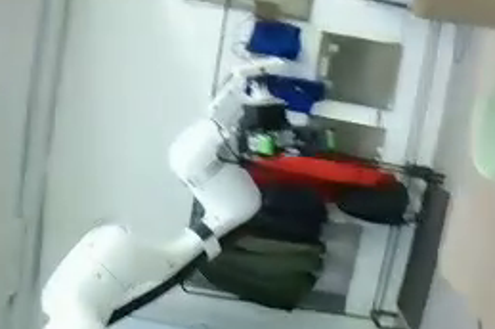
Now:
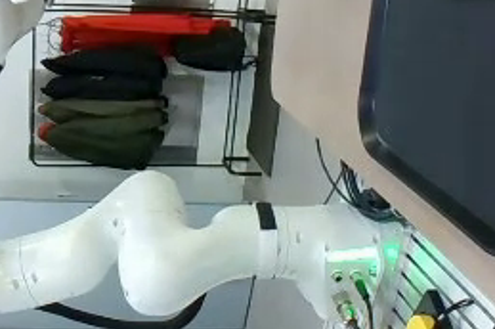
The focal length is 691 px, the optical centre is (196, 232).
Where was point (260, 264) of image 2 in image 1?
out of view
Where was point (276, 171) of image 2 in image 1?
out of view
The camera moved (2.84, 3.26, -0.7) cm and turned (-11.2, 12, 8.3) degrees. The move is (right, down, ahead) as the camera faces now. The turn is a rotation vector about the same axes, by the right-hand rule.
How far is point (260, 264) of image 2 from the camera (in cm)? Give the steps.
Match in image 1: out of view, so can't triangulate
Depth ~ 99.6 cm
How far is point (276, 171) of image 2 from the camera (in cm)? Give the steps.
Match in image 1: out of view, so can't triangulate
Depth ~ 419.6 cm
